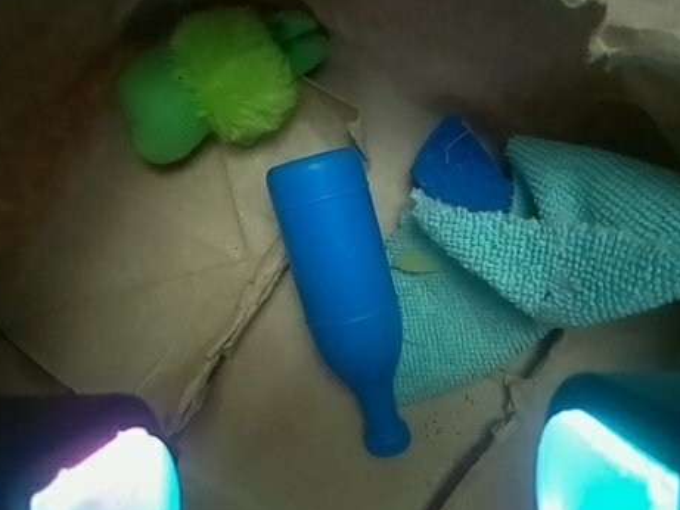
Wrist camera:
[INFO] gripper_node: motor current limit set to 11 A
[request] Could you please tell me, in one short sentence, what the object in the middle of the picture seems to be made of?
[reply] It seems to be made of plastic.
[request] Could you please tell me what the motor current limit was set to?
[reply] 11 A
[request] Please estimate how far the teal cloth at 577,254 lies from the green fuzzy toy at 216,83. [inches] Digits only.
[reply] 4.8
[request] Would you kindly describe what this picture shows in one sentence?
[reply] A blue bottle-shaped object, a green toy with a fuzzy middle, a textured teal cloth and a darker blue piece lie on a creased brown surface, with two gripper fingers at the bottom edge.
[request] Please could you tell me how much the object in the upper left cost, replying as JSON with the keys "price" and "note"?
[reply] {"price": null, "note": "The price can't be told from the photo."}
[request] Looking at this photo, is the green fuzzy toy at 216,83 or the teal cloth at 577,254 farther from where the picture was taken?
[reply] green fuzzy toy
